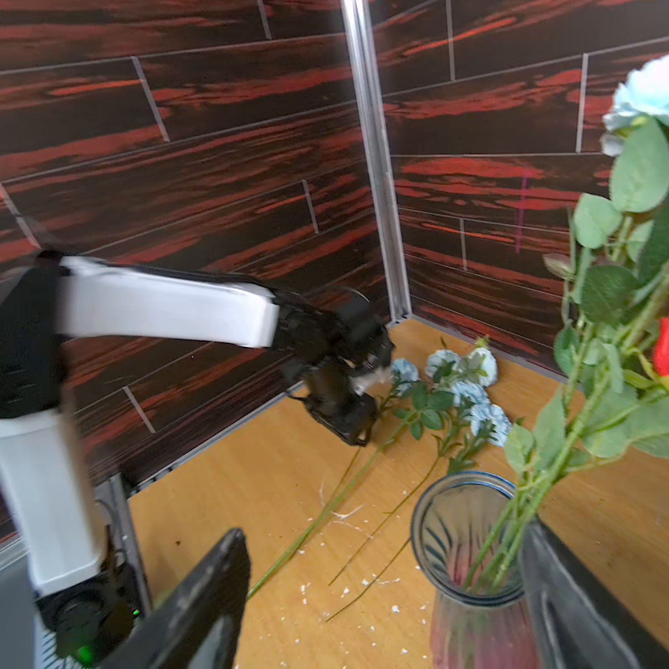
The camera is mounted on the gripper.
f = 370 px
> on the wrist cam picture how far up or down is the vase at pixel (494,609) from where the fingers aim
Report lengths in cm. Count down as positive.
17.7
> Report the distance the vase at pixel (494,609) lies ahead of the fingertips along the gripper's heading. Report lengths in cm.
8.4
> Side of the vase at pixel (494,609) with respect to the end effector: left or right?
right
